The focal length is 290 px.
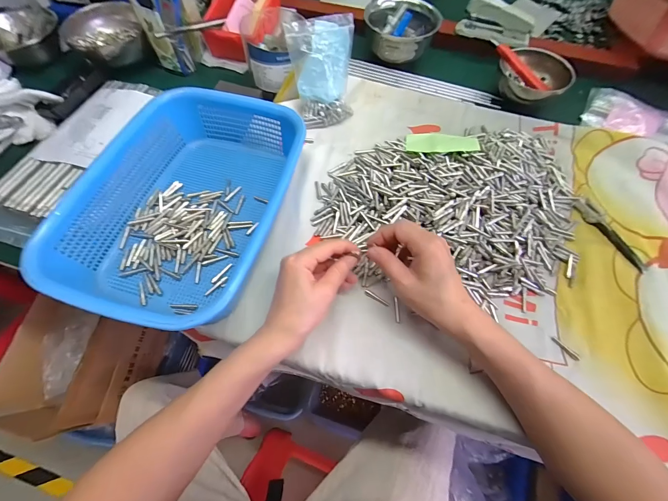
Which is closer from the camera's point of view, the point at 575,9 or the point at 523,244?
the point at 523,244

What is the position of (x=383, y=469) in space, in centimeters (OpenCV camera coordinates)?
(7.5, 33.4, 44.4)

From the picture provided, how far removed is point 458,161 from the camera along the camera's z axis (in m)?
0.39

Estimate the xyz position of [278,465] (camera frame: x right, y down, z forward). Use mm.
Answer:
(-136, 532, 721)

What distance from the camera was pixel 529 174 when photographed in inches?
15.07

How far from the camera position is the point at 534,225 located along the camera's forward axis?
0.36 metres

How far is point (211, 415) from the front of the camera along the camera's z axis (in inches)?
9.28

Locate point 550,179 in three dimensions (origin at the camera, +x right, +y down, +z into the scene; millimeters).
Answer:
(291, -95, 392)

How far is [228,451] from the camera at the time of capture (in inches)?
33.70

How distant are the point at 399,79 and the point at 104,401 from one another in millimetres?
888

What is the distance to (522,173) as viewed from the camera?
37.7 cm

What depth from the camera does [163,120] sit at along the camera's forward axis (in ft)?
1.21

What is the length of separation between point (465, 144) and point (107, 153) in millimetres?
434

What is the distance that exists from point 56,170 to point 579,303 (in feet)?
2.15

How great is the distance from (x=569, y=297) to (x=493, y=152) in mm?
198

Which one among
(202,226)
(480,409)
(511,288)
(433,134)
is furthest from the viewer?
(433,134)

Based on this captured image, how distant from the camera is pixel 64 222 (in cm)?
29.6

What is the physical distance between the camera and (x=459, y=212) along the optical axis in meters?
0.35

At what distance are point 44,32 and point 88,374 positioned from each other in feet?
2.04

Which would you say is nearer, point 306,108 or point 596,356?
point 596,356

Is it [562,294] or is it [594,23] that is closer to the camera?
[562,294]

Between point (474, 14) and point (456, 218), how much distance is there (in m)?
0.40

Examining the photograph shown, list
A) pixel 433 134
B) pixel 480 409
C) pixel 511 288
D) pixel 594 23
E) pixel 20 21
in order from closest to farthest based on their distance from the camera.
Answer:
pixel 480 409
pixel 511 288
pixel 433 134
pixel 20 21
pixel 594 23
